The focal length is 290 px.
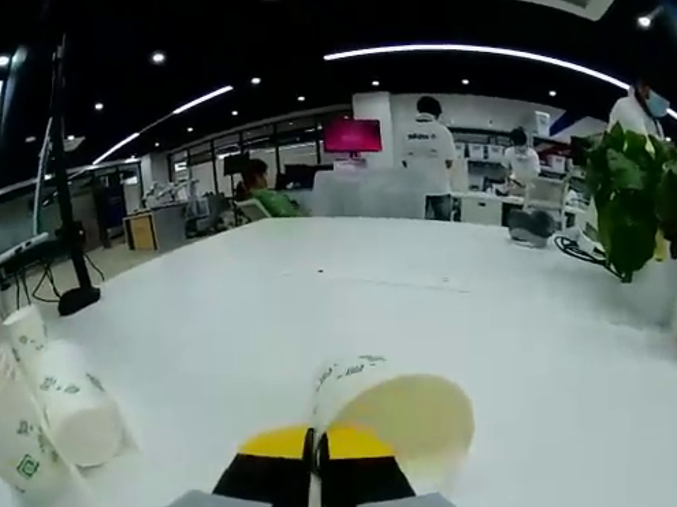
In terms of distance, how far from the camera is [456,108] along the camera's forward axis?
4.409 m

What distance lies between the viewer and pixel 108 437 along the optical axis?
11.6cm

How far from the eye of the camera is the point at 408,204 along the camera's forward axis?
1.030 meters

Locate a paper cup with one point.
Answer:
(397, 407)

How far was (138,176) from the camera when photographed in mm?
5109

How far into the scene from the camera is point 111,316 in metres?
0.342

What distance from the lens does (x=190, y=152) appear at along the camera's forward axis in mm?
5239

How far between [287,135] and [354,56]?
238.4 centimetres

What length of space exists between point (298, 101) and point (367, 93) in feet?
4.326

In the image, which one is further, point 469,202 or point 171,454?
point 469,202

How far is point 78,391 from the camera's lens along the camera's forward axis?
11.5 centimetres

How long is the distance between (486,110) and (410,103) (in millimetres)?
1394

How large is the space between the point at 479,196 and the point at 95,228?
22.208ft

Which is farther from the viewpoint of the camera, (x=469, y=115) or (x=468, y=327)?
(x=469, y=115)

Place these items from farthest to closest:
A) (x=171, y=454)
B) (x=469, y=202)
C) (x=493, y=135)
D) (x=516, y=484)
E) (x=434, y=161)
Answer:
(x=493, y=135), (x=469, y=202), (x=434, y=161), (x=171, y=454), (x=516, y=484)

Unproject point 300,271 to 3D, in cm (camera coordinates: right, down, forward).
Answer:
(-6.8, 3.1, 50.7)

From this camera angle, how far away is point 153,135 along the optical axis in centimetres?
487.9

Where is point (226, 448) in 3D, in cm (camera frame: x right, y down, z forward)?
(-7.3, 12.8, 14.7)
